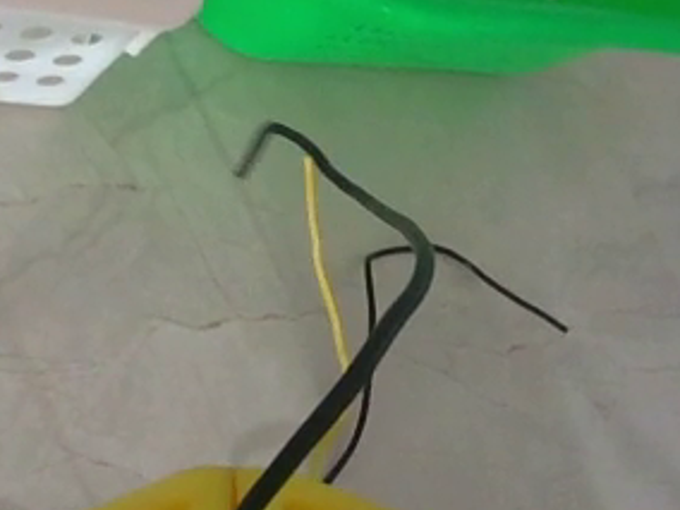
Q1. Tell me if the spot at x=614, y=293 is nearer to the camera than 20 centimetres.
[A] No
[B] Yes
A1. A

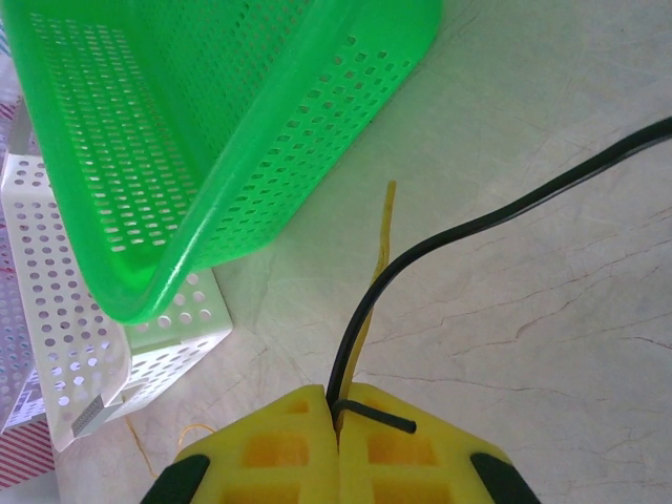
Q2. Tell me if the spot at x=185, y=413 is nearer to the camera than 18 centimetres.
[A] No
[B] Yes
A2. A

